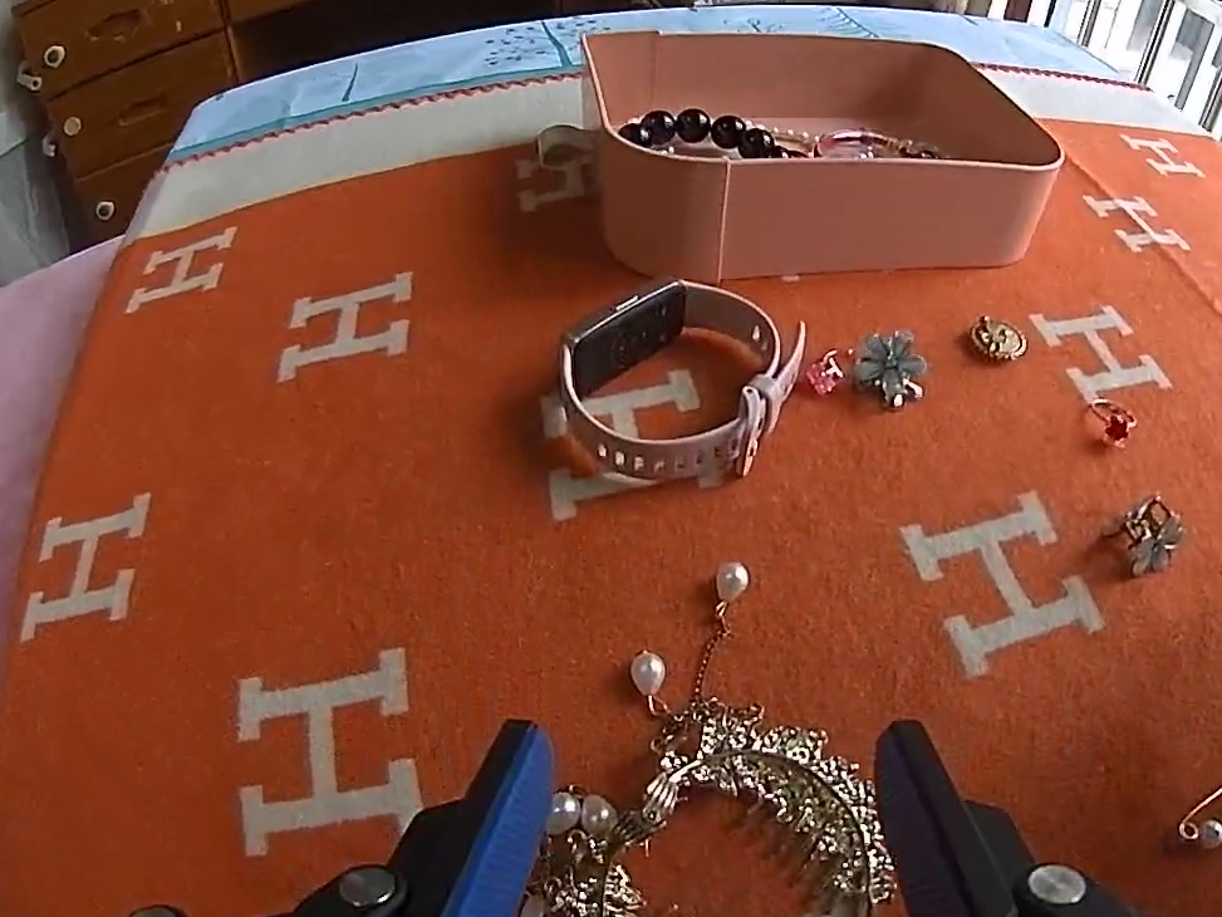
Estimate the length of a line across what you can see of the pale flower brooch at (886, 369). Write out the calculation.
Physical size: about 2.3 cm
Edge pixels: (849, 369), (926, 369)
Size in the image = 926 - 849 = 77 px
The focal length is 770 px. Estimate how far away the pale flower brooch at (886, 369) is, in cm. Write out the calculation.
Depth = focal length * physical size / size in the image = 770 * 2.3 / 77 = 23.0 cm
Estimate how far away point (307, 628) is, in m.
0.174
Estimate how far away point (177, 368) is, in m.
0.224
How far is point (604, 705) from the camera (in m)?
0.169
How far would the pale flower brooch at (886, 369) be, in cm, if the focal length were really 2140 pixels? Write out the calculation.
Depth = focal length * physical size / size in the image = 2140 * 2.3 / 77 = 63.9 cm
